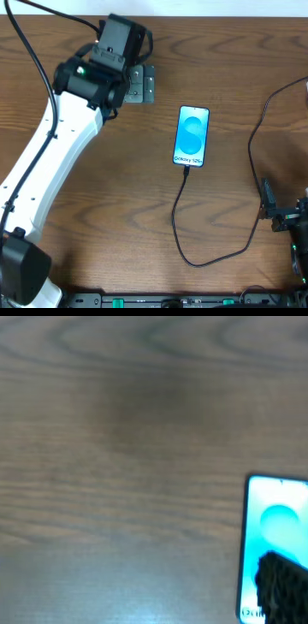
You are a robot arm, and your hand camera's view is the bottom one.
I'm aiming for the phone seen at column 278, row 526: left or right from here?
right
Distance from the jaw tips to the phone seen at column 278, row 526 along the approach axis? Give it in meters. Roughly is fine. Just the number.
0.17
